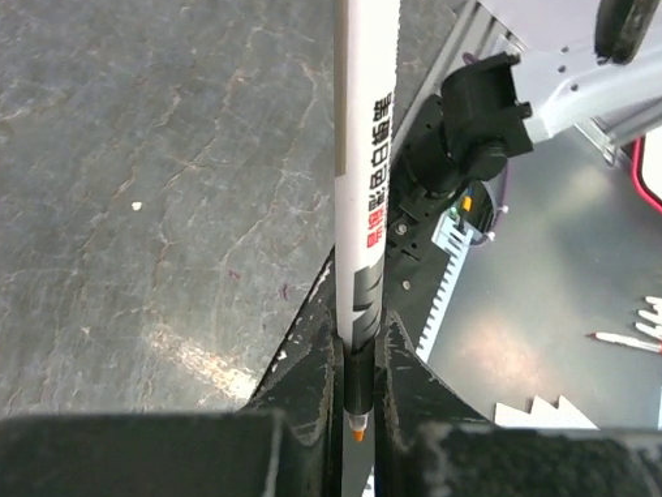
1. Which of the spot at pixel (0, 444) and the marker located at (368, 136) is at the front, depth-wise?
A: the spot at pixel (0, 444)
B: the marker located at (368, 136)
A
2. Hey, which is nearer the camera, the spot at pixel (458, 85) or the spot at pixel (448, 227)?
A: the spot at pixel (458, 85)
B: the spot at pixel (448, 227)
A
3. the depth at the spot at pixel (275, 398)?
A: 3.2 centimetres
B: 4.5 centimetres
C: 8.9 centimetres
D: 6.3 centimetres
C
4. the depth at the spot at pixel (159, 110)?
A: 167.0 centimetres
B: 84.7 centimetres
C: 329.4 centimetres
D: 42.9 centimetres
D
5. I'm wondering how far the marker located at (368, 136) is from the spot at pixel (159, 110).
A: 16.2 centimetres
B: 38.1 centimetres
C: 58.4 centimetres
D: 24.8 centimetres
B
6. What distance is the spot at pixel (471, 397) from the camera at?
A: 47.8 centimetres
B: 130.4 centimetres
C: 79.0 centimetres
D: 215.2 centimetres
A
